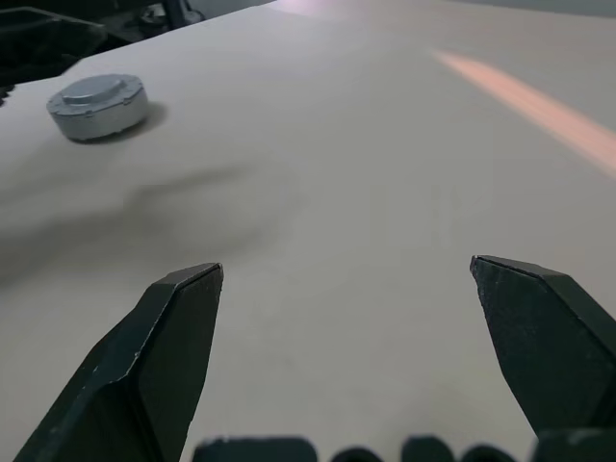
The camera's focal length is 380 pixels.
If I'm looking through this camera, how far away is the surface at x=528, y=127?
(a) 466 mm
(b) 296 mm
(c) 732 mm
(d) 1152 mm
b
If I'm looking through this camera, how far away is the surface at x=521, y=372?
(a) 131 mm
(b) 81 mm
b
If I'm looking through this camera, how far away is the surface at x=103, y=400?
(a) 94 mm
(b) 56 mm
b
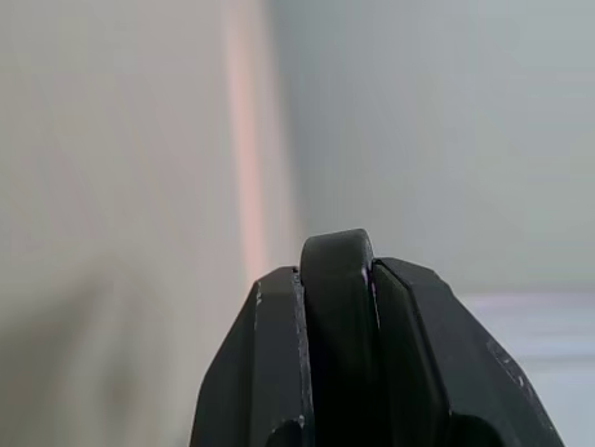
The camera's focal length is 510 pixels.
If I'm looking through this camera, how far away is the surface at x=248, y=364?
(a) 115 mm
(b) 69 mm
b
If I'm looking through this camera, how far away is the surface at x=497, y=392?
(a) 65 mm
(b) 38 mm
a
If I'm looking through this camera, how far away is the surface at x=430, y=155?
(a) 394 mm
(b) 1660 mm
(c) 3407 mm
(d) 809 mm
d
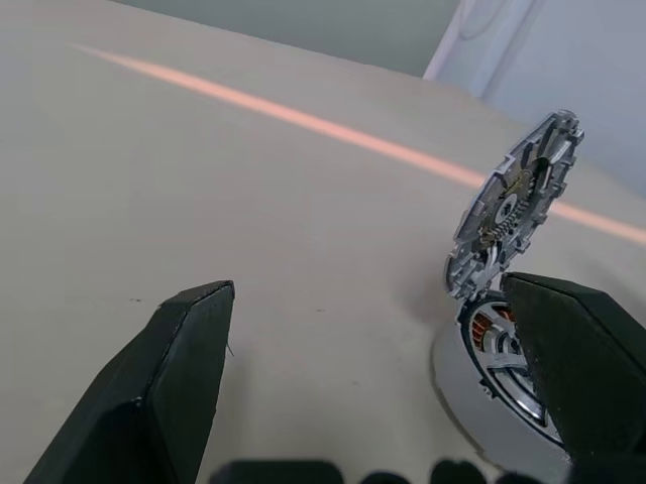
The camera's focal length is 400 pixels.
If I'm looking through this camera, how far away is the surface at x=463, y=39?
(a) 543 mm
(b) 295 mm
(c) 1835 mm
(d) 998 mm
d
If I'm looking through this camera, how far away is the surface at x=394, y=370?
(a) 118 mm
(b) 184 mm
b
If I'm looking through this camera, how far away is the surface at x=514, y=279?
(a) 301 mm
(b) 174 mm
(c) 101 mm
(d) 521 mm
c
